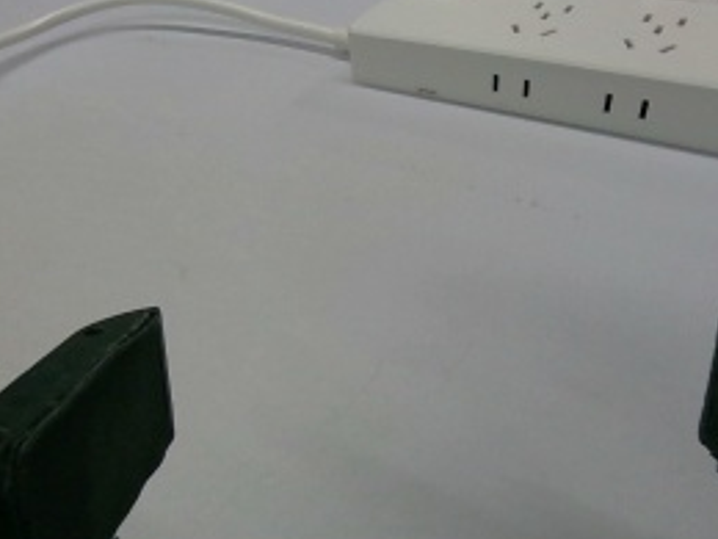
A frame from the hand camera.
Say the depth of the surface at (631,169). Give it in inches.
8.0 in.
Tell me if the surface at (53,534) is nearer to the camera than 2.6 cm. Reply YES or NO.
NO.
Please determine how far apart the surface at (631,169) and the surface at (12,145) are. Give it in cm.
26.0 cm.
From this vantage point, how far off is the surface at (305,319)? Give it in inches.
6.9 in.
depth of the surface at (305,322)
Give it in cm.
17.4 cm.
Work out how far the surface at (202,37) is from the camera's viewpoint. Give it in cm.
33.4 cm.
